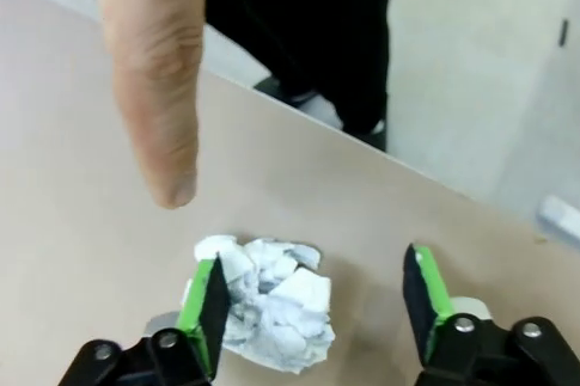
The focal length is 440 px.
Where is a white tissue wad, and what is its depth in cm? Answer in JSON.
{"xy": [269, 304], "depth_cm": 15.8}
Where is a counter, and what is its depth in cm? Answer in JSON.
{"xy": [40, 220], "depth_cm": 20.2}
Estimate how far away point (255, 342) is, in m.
0.155
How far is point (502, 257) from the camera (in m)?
0.155
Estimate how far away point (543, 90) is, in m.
1.020
